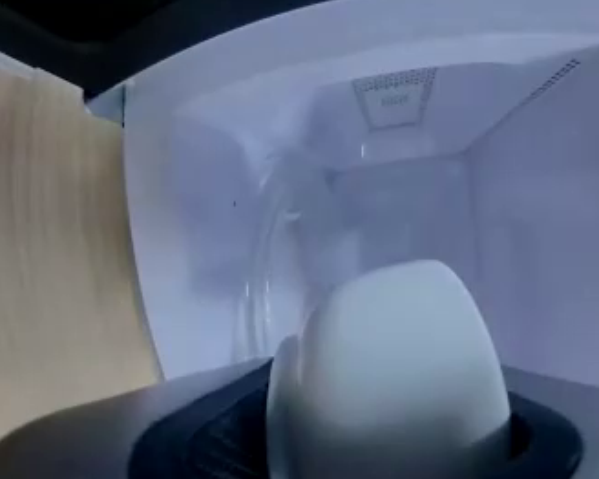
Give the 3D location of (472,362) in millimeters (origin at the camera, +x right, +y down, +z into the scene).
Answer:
(45, 35, 63)

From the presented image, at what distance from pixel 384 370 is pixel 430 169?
283mm

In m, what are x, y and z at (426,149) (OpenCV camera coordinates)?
(0.137, -0.100, 0.270)

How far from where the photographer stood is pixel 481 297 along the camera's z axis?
11.04 inches

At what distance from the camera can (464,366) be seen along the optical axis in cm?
6.3

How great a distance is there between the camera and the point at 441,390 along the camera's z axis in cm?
6.2

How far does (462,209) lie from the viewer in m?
0.28

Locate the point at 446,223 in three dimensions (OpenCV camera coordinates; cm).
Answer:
(17.2, -1.7, 29.3)

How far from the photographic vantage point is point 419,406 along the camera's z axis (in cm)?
6.2

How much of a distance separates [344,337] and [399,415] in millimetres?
26

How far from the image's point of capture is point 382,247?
0.32 m

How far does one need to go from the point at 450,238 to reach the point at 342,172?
15.2 cm

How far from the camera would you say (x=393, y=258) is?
1.047 feet

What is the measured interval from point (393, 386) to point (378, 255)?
0.27m

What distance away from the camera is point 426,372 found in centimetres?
6.5

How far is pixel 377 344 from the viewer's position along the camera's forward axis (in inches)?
2.78
